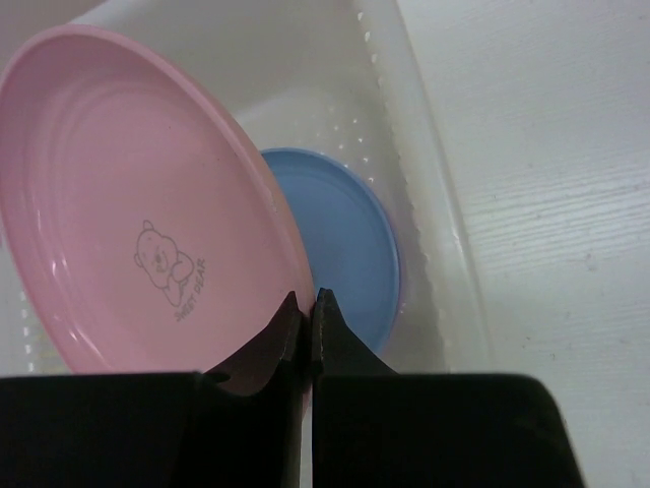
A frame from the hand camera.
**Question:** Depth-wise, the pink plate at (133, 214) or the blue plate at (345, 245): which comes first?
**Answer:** the pink plate

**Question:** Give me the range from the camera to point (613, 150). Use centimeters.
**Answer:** 27 cm

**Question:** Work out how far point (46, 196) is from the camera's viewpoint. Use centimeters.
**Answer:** 21 cm

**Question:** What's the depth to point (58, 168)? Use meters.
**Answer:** 0.20 m

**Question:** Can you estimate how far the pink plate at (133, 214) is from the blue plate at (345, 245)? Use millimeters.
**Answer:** 158 mm

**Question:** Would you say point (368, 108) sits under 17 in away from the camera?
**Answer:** yes

